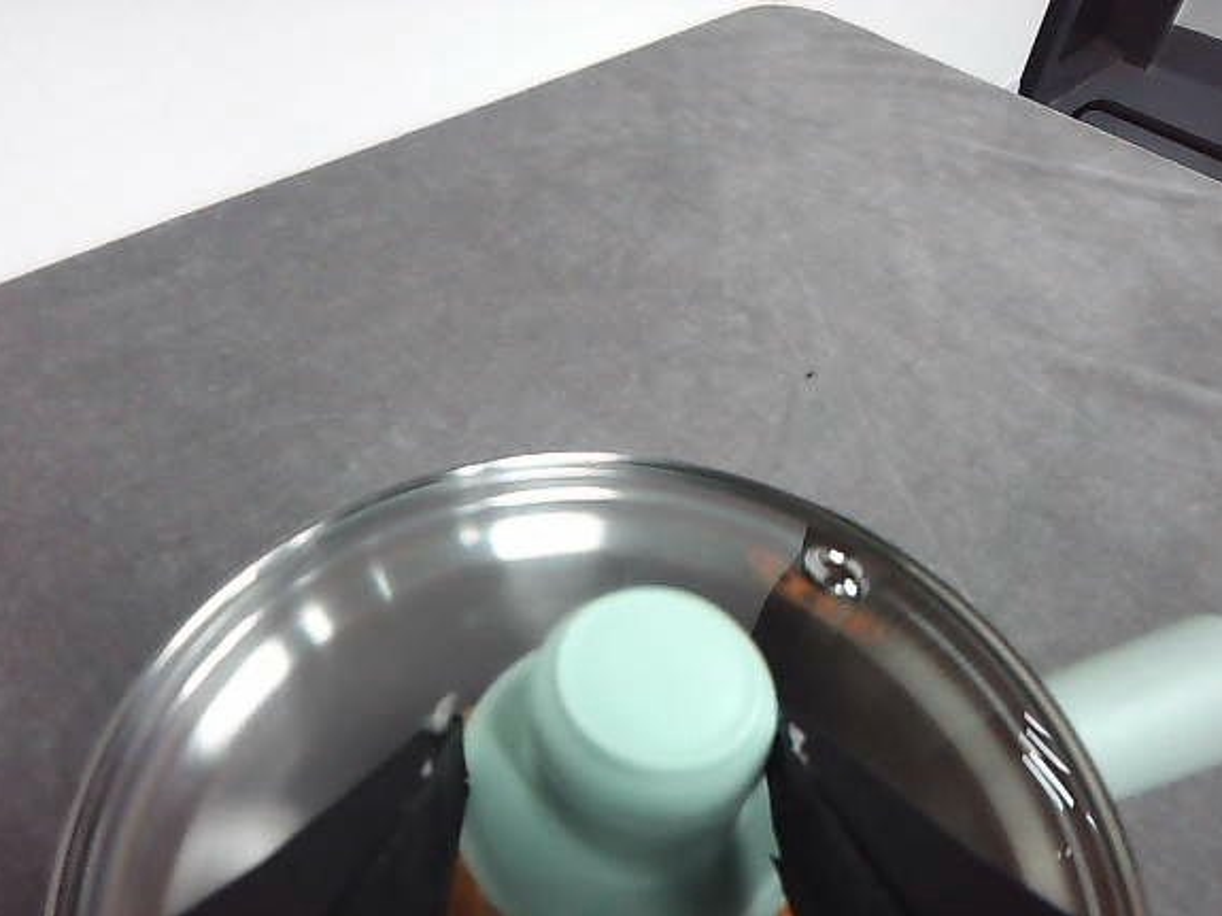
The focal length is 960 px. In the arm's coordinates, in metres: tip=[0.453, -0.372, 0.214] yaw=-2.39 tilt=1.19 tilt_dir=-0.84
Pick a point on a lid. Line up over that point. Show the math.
Lid: pixel (402, 600)
Where the gripper would land: (623, 742)
Error right in the image ≈ -0.042 m
Error up in the image ≈ 0.058 m
Image right, in the arm's axes = (cos(yaw), sin(yaw)) = (cos(-2.39), sin(-2.39)) = (-0.731, -0.683)
Image up, in the arm's axes = (-sin(yaw), cos(yaw)) = (0.683, -0.731)
Move = error right * image right + error up * image up = -0.042 * (-0.731, -0.683) + 0.058 * (0.683, -0.731) = (0.070, -0.014) m
New position = tip + move = (0.453, -0.372) + (0.070, -0.014) = (0.523, -0.386) m
Distance to move = sqrt(0.070^2 + (-0.014)^2) = 0.071 m
Lined up before the move (within 0.02 m)? 0.071 >= 0.02, so no
